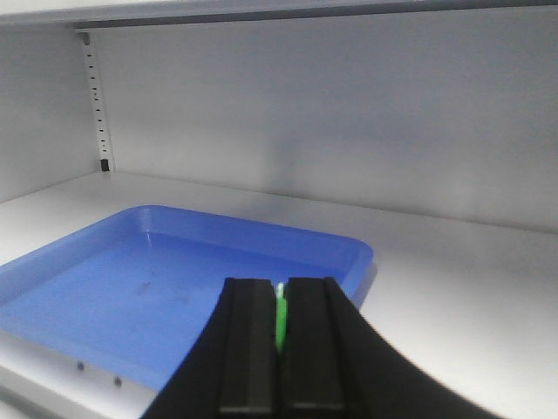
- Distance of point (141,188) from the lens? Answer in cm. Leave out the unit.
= 74.5
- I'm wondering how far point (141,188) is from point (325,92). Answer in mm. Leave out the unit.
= 356
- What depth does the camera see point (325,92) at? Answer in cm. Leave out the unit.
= 61.9
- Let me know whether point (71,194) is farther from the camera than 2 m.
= No
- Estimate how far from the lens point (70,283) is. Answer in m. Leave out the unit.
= 0.444
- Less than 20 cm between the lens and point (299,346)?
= Yes
